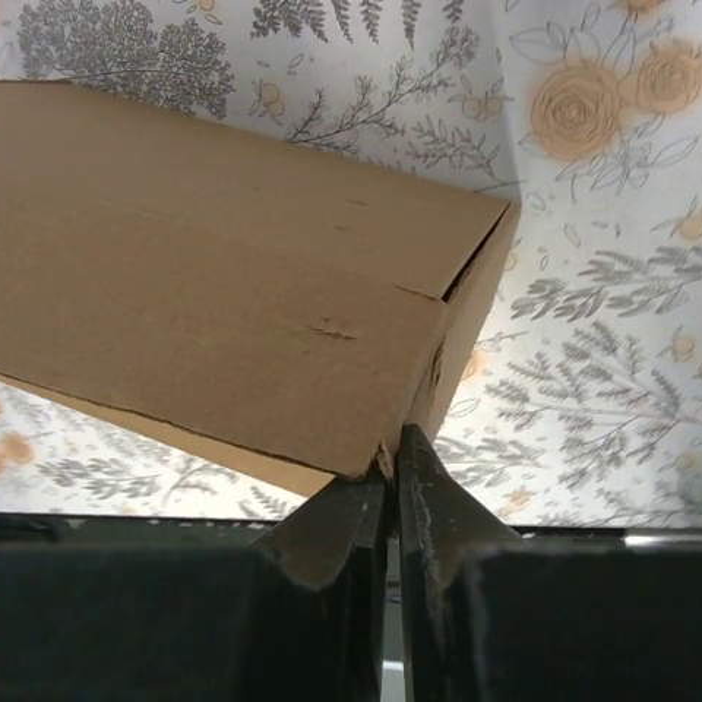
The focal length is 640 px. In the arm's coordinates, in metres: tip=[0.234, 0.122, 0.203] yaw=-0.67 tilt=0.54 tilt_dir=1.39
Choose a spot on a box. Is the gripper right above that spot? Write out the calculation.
Box: at (221, 284)
Where the gripper would land: (492, 264)
Offset right in the picture ≈ -0.042 m
Offset up in the picture ≈ 0.034 m (as if seen from straight overhead; perspective puts the point's pixel below the landing spot)
Picture right, in the arm's axes = (cos(yaw), sin(yaw)) = (cos(-0.67), sin(-0.67)) = (0.784, -0.621)
Picture up, in the arm's axes = (-sin(yaw), cos(yaw)) = (0.621, 0.784)
Move = offset right * picture right + offset up * picture up = -0.042 * (0.784, -0.621) + 0.034 * (0.621, 0.784) = (-0.012, 0.053) m
Goal = tip + move = (0.234, 0.122) + (-0.012, 0.053) = (0.222, 0.175) m
Length of the move = sqrt((-0.012)^2 + 0.053^2) = 0.054 m
Lined up (within 0.02 m)? 0.054 >= 0.02, so no
